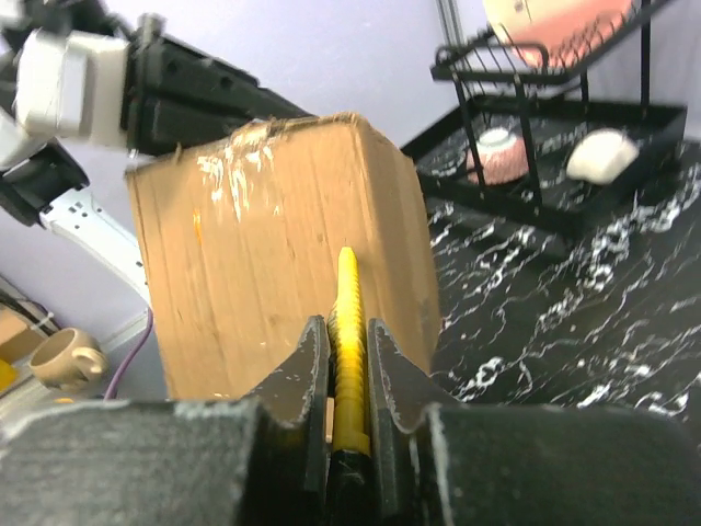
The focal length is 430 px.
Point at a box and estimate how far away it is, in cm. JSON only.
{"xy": [244, 218], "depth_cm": 23.8}
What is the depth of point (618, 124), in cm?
71.2
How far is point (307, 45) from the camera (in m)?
0.827
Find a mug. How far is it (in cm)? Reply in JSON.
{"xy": [67, 362], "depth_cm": 69.1}
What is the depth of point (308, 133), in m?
0.222
